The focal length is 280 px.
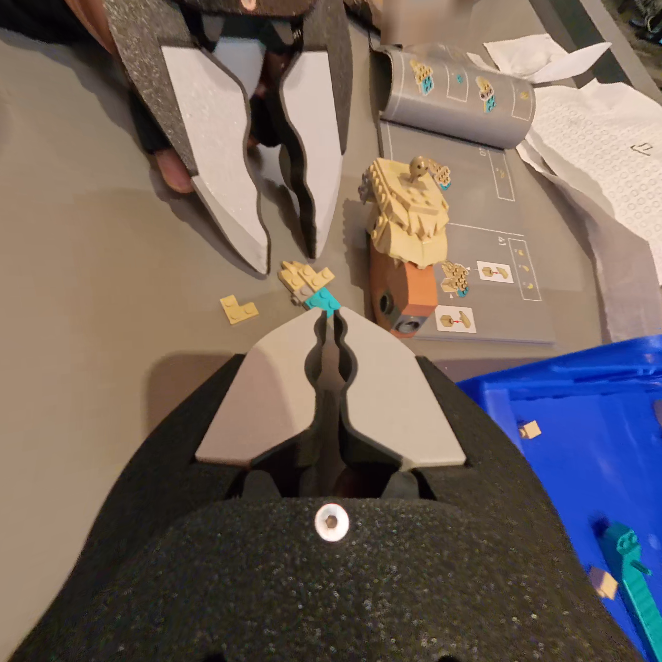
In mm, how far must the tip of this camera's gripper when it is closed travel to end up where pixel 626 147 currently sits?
328

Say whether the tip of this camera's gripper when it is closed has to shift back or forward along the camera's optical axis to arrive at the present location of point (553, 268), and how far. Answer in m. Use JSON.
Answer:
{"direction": "forward", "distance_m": 0.090}

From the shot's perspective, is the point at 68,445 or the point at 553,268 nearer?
the point at 68,445

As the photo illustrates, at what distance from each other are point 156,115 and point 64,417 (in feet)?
0.437

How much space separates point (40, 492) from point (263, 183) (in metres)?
0.198

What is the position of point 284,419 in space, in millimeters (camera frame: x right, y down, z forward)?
(-12, 23, 73)

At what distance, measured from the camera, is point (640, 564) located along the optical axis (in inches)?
6.09

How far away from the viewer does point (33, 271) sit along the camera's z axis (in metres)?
0.139

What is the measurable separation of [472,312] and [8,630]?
26.6cm

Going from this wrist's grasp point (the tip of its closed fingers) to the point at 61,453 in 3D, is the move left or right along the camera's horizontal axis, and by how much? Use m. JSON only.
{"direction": "left", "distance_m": 0.117}

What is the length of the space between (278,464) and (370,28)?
0.392 metres

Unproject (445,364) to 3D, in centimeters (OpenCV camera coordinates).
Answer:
(7.5, 2.2, 18.1)

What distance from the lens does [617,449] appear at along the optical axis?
19.0cm

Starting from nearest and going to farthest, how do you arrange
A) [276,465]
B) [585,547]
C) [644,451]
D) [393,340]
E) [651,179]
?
[276,465] < [393,340] < [585,547] < [644,451] < [651,179]

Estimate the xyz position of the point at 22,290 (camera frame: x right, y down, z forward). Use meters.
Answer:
(-0.150, -0.020, 0.135)

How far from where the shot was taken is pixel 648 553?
0.565 feet

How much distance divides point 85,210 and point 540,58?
451 millimetres

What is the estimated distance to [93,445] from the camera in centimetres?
12.4

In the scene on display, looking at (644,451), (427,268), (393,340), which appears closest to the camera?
(393,340)

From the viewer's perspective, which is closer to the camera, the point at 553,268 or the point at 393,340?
the point at 393,340

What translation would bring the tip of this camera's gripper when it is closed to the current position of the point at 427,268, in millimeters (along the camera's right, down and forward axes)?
(49, -23, -2)

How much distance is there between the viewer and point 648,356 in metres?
0.088

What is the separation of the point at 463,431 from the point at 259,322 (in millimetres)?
120

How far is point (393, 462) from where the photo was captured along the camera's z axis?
0.065 m

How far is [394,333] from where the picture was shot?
0.155m

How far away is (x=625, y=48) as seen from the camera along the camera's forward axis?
0.426m

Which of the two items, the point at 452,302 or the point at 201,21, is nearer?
the point at 201,21
